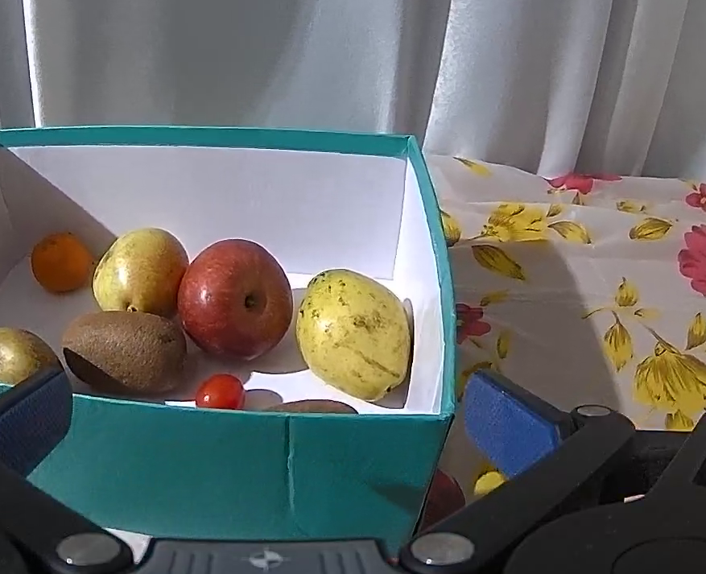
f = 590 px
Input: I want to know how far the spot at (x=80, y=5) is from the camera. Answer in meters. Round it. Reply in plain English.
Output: Along the camera's viewing axis, the spot at (x=80, y=5) is 0.39 m out.
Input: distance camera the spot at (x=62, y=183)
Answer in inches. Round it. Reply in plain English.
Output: The spot at (x=62, y=183) has a depth from the camera of 15 in.
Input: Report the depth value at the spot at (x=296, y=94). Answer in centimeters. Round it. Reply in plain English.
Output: The spot at (x=296, y=94) lies at roughly 49 cm from the camera.
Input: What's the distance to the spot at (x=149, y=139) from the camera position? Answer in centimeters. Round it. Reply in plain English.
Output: The z-distance from the camera to the spot at (x=149, y=139) is 35 cm.
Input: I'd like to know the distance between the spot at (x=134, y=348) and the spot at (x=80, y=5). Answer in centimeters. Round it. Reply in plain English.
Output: The straight-line distance between the spot at (x=134, y=348) and the spot at (x=80, y=5) is 28 cm.
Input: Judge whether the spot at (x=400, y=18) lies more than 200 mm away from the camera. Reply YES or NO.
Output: YES
